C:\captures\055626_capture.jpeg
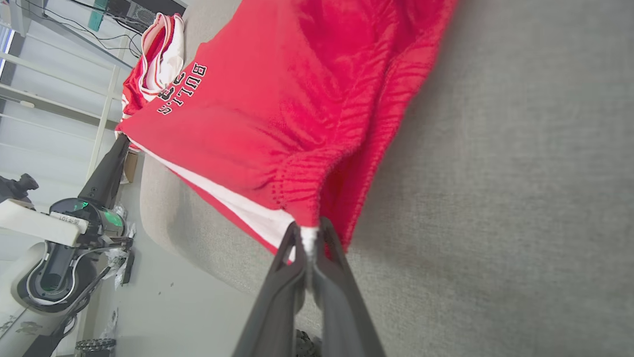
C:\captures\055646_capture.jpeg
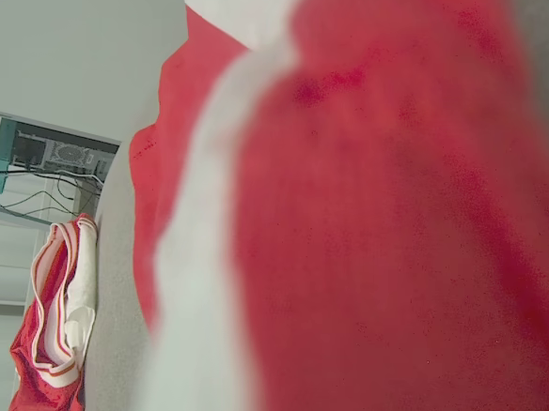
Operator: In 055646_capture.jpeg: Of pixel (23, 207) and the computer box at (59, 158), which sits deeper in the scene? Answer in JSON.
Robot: {"answer": "pixel (23, 207)"}
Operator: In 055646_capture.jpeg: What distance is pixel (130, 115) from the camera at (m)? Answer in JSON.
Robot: {"answer_m": 0.990}
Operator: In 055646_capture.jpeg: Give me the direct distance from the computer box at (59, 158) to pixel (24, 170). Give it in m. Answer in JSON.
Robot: {"answer_m": 0.092}
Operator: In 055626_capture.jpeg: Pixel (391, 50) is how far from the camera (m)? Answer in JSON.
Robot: {"answer_m": 0.129}
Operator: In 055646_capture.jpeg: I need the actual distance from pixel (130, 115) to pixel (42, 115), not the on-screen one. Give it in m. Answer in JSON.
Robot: {"answer_m": 0.176}
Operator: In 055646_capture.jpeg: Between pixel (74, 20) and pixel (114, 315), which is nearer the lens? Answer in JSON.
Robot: {"answer": "pixel (114, 315)"}
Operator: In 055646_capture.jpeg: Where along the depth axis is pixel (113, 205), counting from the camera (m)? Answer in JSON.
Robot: {"answer_m": 0.461}
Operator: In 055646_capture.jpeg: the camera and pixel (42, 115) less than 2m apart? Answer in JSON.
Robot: {"answer": true}
